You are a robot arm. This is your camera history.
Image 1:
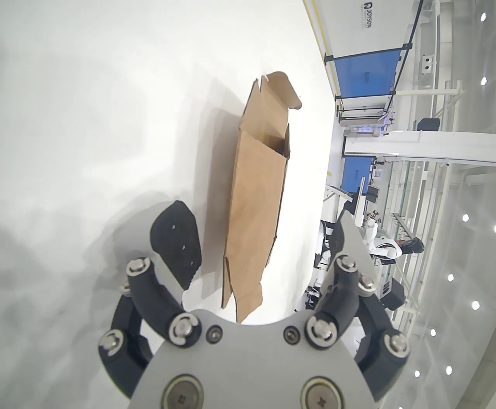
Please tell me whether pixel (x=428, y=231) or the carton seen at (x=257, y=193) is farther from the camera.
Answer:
pixel (x=428, y=231)
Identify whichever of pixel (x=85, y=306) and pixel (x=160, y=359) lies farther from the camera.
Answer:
pixel (x=85, y=306)
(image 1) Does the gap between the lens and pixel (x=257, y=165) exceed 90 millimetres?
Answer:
yes
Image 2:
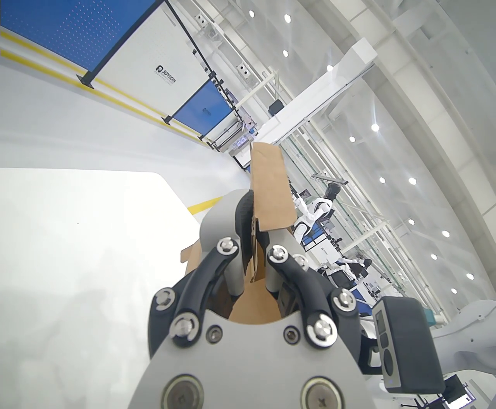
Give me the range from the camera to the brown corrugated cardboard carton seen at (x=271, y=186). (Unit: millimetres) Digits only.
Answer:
125
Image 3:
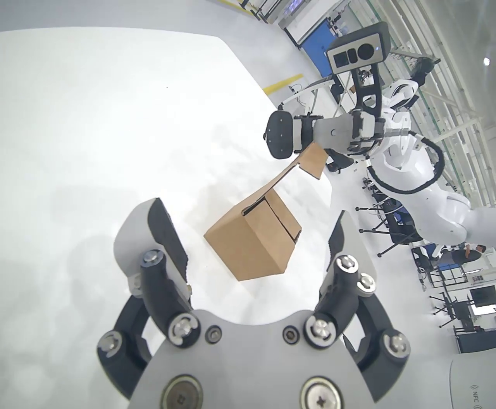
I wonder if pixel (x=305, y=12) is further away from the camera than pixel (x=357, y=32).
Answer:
yes
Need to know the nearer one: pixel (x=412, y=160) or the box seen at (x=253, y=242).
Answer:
box seen at (x=253, y=242)
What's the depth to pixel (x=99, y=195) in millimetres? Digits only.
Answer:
178
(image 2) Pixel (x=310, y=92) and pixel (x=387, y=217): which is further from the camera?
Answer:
pixel (x=387, y=217)
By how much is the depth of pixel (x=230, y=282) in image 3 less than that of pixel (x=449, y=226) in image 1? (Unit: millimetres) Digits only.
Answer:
3998
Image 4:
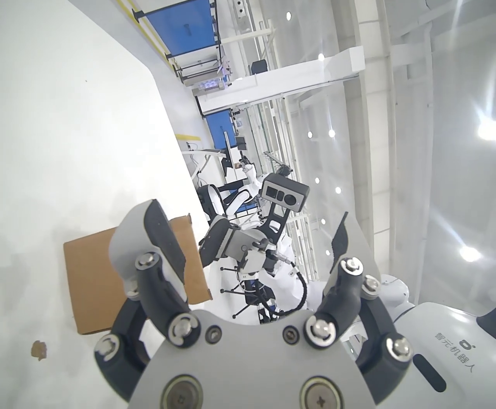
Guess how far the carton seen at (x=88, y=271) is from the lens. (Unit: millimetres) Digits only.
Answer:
153
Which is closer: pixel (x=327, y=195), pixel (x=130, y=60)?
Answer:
pixel (x=130, y=60)
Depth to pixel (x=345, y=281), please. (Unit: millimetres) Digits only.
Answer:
69
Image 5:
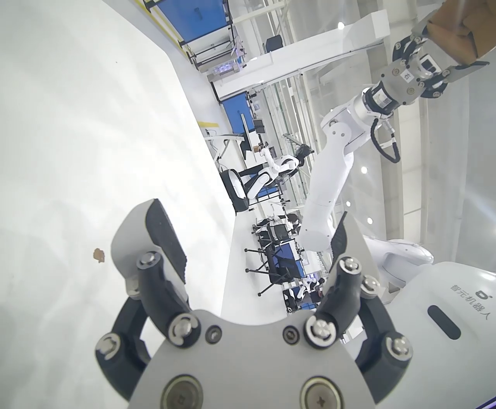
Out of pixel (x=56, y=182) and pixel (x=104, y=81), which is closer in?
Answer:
pixel (x=56, y=182)
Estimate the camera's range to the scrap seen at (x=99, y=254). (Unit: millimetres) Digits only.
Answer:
165
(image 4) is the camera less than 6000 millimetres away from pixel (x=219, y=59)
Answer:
yes
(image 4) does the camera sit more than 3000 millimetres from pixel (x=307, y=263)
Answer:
yes
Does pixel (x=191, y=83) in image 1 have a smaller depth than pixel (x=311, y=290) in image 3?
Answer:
yes
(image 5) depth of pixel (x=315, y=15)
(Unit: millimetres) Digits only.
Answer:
4074
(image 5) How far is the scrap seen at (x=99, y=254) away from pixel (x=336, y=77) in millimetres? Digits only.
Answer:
6210
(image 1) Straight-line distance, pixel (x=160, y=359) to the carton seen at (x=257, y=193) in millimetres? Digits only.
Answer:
110
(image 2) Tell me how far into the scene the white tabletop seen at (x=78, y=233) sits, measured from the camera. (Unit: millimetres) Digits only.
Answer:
304
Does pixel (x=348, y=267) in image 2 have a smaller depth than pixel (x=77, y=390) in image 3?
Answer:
no
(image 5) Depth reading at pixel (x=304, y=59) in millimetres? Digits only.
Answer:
4064
